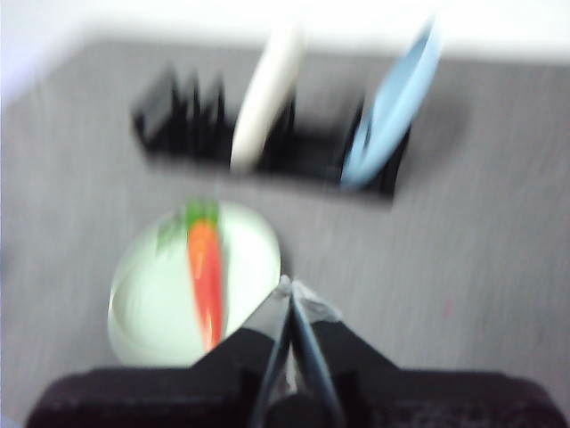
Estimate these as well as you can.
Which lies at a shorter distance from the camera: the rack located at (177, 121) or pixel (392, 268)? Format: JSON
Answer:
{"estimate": "pixel (392, 268)"}
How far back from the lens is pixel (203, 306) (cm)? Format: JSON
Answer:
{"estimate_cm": 42.9}
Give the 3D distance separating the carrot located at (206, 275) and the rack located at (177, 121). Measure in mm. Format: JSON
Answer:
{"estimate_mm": 264}
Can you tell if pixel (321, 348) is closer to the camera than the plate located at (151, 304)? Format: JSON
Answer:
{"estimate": true}
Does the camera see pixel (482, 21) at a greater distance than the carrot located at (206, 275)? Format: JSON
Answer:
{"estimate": true}
